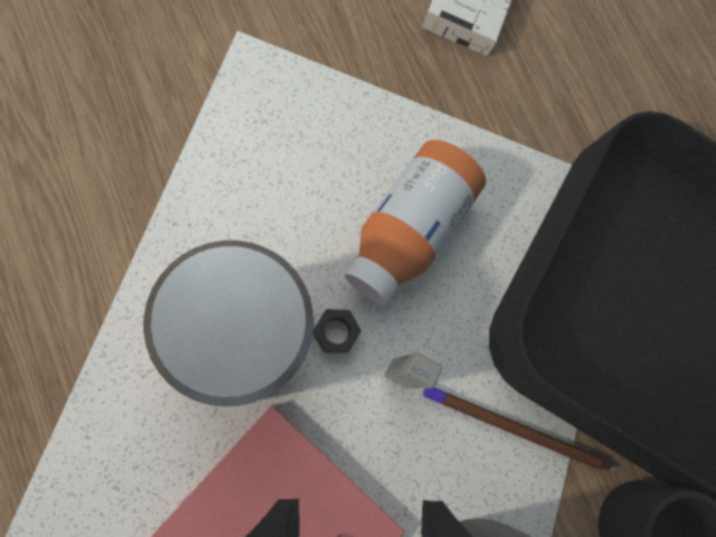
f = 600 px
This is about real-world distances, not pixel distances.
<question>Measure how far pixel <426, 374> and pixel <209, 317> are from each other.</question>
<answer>approximately 120 mm</answer>
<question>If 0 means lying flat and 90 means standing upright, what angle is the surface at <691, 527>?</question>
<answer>approximately 88 degrees</answer>
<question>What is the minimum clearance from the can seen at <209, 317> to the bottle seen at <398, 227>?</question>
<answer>approximately 36 mm</answer>
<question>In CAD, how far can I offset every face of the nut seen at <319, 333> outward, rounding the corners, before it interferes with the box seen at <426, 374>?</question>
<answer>approximately 27 mm</answer>
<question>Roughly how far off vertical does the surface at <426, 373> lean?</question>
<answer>approximately 90 degrees</answer>
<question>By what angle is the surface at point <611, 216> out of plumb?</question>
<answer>approximately 90 degrees</answer>
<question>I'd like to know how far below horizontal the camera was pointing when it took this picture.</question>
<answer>approximately 75 degrees</answer>
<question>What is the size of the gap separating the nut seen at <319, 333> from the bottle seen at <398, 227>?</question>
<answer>approximately 13 mm</answer>
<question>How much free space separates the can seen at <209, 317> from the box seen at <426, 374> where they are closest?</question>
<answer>approximately 55 mm</answer>
